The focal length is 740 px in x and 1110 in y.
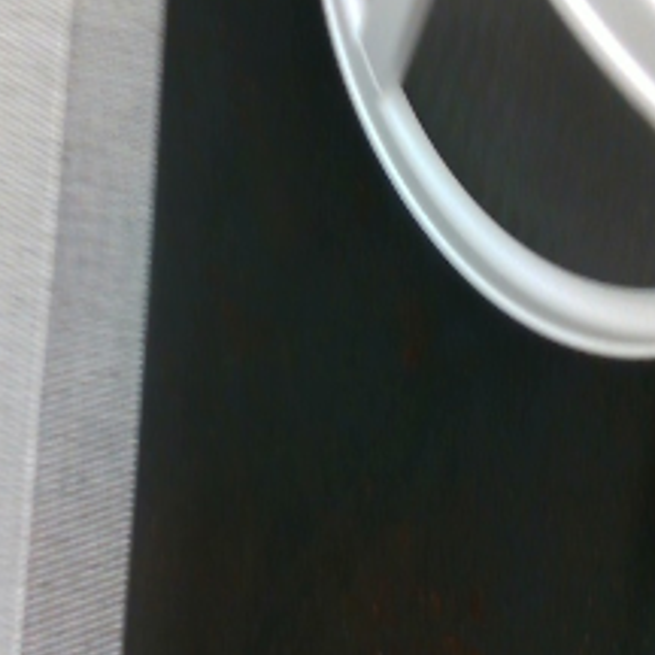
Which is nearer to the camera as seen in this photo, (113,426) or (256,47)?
(113,426)

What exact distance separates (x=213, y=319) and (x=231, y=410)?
29mm

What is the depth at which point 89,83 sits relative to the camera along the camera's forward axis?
345 millimetres

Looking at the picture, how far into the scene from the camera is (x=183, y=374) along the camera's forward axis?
1.106ft

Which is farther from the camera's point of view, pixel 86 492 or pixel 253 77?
pixel 253 77

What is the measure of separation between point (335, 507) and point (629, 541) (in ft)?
0.468

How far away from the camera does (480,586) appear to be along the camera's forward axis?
0.346 meters

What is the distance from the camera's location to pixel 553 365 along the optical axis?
1.186 ft

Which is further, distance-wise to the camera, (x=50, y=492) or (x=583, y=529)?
(x=583, y=529)

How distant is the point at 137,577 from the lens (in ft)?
1.071

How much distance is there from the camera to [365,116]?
1.155 feet

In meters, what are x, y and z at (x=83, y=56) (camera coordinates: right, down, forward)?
(-0.112, -0.083, 0.346)

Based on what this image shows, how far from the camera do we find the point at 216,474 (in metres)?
0.335

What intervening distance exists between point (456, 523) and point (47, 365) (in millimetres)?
190

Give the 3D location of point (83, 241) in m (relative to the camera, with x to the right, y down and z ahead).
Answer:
(-0.109, -0.026, 0.337)

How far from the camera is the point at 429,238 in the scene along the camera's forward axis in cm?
35.9

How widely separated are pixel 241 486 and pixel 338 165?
11.1cm

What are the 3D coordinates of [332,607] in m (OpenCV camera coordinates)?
(0.002, 0.084, 0.336)

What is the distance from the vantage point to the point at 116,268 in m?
0.338

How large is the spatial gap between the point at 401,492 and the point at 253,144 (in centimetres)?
13.0

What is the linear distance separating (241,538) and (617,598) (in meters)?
0.178
